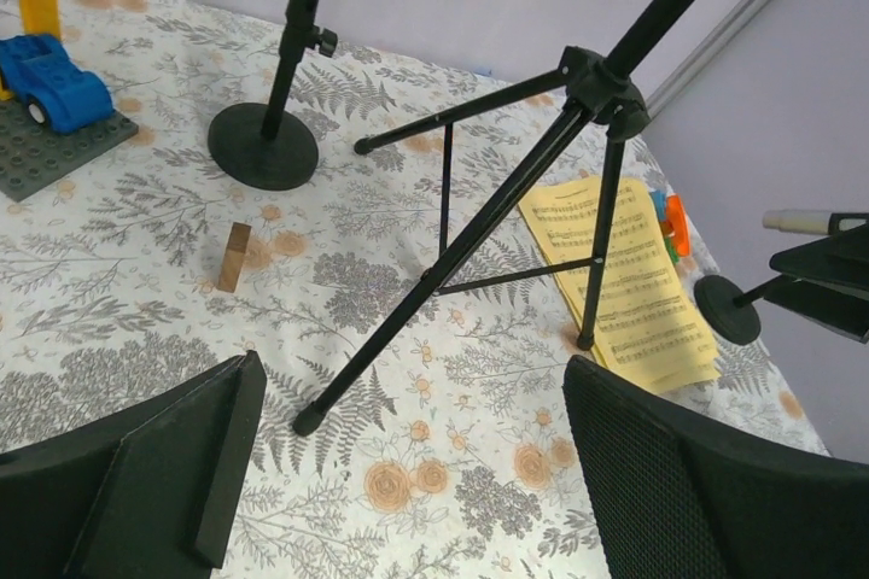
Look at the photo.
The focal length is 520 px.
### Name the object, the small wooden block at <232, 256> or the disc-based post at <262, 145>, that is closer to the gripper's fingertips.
the small wooden block

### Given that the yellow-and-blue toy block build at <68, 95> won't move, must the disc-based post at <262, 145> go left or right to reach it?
left

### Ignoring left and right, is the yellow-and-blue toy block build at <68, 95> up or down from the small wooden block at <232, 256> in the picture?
up

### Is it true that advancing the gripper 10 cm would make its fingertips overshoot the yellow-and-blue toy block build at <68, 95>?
no

